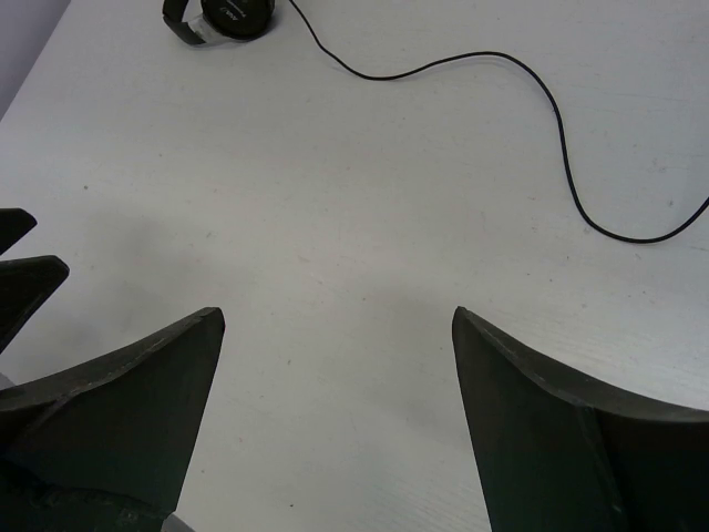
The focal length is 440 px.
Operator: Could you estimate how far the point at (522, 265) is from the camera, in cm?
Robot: 27.8 cm
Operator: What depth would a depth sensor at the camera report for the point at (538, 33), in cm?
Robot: 32.4 cm
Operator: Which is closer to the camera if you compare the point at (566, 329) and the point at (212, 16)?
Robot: the point at (566, 329)
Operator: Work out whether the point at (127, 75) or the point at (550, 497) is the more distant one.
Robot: the point at (127, 75)
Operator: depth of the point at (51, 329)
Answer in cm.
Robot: 42.8 cm
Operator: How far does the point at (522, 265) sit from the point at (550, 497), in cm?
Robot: 21.5 cm
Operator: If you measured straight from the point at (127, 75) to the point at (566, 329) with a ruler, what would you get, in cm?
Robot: 54.5 cm
